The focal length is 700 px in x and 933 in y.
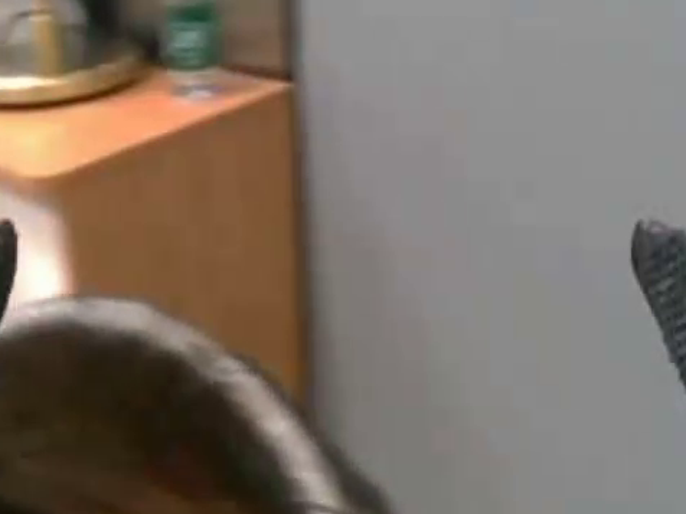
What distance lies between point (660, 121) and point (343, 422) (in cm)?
49.8

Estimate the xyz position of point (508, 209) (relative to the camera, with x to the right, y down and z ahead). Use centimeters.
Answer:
(15.9, -3.6, 70.9)

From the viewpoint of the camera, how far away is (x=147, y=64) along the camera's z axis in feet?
3.043

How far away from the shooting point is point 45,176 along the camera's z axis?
59.6 centimetres

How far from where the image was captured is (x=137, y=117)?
2.403ft

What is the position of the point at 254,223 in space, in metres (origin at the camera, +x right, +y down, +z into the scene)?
(-0.107, -0.030, 0.823)

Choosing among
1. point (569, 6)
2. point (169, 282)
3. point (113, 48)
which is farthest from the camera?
point (113, 48)

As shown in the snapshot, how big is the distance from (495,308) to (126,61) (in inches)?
19.25

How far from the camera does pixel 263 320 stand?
2.833ft

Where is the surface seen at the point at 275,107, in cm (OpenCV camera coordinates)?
(-8.1, -13.2, 81.6)

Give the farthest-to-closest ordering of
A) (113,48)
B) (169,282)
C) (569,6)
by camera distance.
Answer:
(113,48)
(169,282)
(569,6)

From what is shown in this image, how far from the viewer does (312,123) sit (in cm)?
83.6

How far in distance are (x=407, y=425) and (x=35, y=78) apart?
1.782 ft

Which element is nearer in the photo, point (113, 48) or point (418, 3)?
point (418, 3)

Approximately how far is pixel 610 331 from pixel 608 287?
34mm

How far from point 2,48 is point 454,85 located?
601 mm

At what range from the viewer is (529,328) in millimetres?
730

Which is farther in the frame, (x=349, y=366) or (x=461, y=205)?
(x=349, y=366)

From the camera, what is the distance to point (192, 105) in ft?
2.516

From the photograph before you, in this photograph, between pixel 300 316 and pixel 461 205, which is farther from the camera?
pixel 300 316

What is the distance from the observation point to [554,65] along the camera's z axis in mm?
642

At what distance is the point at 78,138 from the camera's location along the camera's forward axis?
2.237ft

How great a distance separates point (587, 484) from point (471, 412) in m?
0.128
